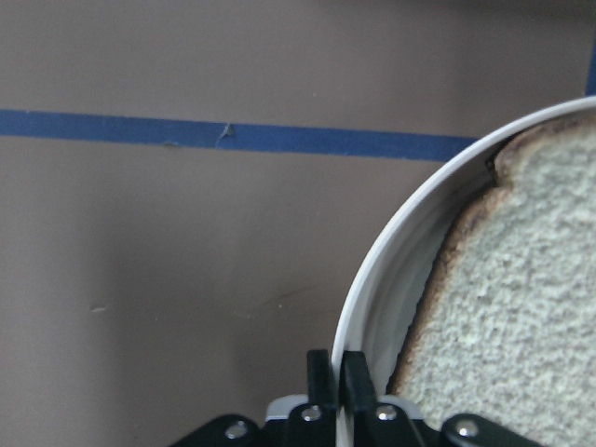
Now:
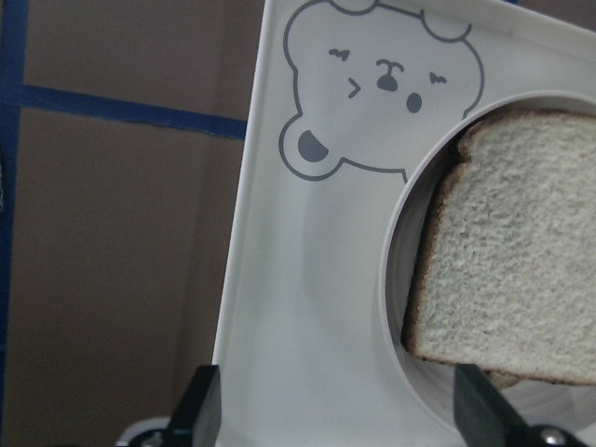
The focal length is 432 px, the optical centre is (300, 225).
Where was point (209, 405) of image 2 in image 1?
on the gripper
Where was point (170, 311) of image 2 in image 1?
out of view
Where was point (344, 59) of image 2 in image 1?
out of view
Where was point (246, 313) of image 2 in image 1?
out of view
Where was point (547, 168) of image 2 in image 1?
out of view
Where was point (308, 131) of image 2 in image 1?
out of view
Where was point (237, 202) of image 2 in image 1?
out of view
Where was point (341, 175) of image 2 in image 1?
out of view
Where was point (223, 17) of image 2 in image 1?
out of view
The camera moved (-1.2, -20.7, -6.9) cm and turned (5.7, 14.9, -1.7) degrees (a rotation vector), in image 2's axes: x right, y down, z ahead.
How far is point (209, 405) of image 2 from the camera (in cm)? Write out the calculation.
In image 1: it moves with the camera, so can't triangulate
Depth ≈ 13.1 cm
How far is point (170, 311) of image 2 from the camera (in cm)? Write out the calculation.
In image 1: out of view, so can't triangulate
Depth ≈ 21.4 cm
